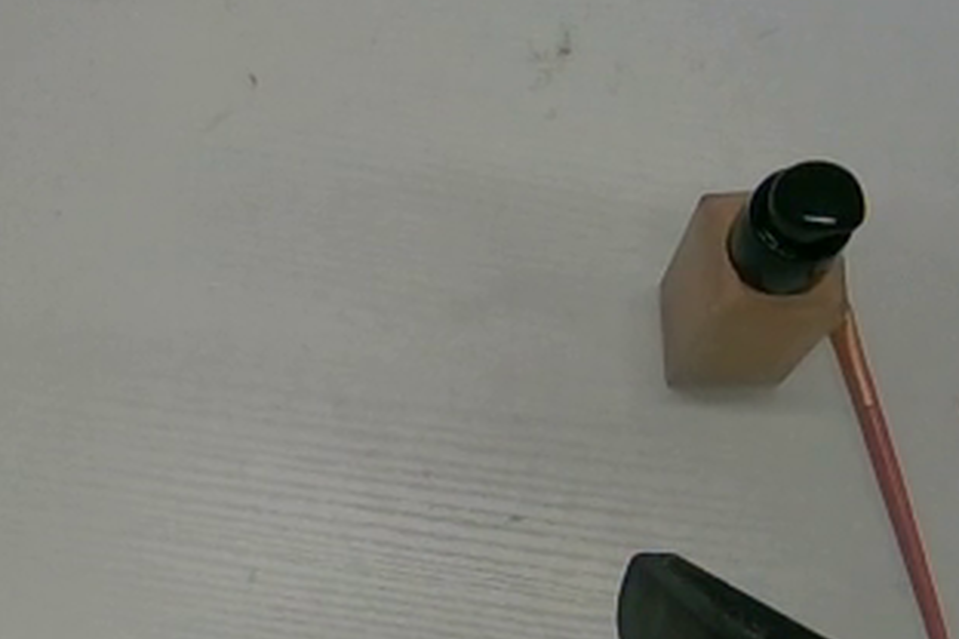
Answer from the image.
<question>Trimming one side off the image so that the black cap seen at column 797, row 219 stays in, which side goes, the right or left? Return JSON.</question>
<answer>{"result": "left"}</answer>
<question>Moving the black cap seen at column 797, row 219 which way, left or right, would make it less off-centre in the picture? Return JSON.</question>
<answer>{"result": "left"}</answer>
